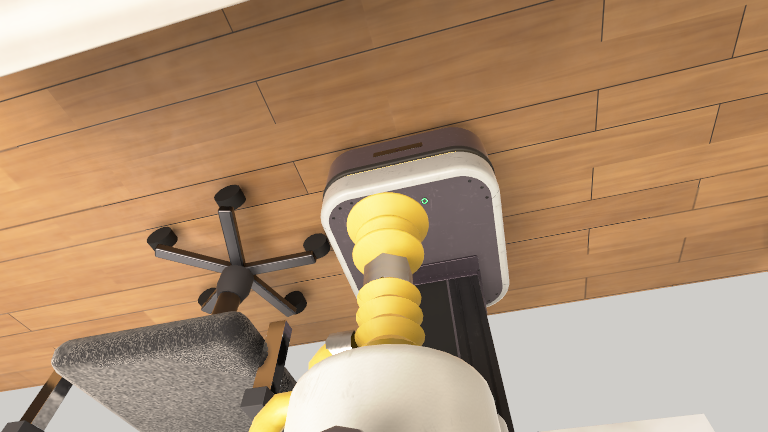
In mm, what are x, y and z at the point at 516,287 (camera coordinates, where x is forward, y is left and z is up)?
(1632, -528, -285)

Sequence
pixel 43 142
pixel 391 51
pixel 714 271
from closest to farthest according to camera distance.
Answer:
1. pixel 391 51
2. pixel 43 142
3. pixel 714 271

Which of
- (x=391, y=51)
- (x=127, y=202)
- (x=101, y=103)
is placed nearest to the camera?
(x=391, y=51)

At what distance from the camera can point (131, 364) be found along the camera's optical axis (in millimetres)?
953

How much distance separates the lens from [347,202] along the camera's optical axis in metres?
1.056

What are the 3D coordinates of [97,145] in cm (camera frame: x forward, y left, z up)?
(123.6, 86.6, 21.3)

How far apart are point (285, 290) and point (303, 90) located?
33.32 inches

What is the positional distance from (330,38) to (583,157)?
32.53 inches

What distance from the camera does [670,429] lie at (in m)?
2.266

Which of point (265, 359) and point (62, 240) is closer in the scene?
point (265, 359)

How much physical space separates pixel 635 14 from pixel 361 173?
78.2 cm

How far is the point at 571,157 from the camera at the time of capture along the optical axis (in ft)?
4.129

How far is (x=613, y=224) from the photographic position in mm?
1426

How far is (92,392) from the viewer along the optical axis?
1034mm

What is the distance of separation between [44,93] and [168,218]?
1.601ft

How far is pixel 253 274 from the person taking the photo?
1.429 m

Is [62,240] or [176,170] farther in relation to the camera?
[62,240]

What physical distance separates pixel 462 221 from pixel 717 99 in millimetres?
797

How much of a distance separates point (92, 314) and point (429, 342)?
5.005ft

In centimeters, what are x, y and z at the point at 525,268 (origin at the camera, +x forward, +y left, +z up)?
(156.4, -54.1, -20.1)

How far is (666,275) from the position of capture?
5.205 ft

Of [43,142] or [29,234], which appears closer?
[43,142]

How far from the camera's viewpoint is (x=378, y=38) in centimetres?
104.2
